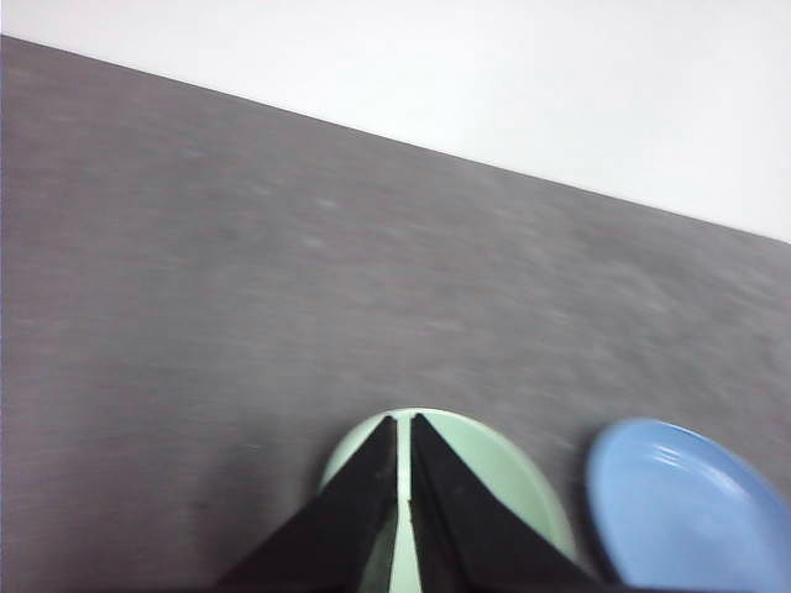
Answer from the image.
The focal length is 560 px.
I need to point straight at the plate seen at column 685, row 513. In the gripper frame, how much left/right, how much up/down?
You'd move 21.0 cm to the right and 23.1 cm down.
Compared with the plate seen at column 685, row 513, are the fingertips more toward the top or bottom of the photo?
The fingertips are closer to the top edge than the plate seen at column 685, row 513.
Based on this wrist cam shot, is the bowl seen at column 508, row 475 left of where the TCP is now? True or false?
False.
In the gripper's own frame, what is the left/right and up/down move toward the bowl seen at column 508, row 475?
To center the bowl seen at column 508, row 475 on the tool axis, the gripper moves 6.2 cm to the right and 14.9 cm down.
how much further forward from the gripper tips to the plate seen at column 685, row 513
Roughly 23.7 cm.
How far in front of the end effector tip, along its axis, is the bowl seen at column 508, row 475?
Close to 17.6 cm.
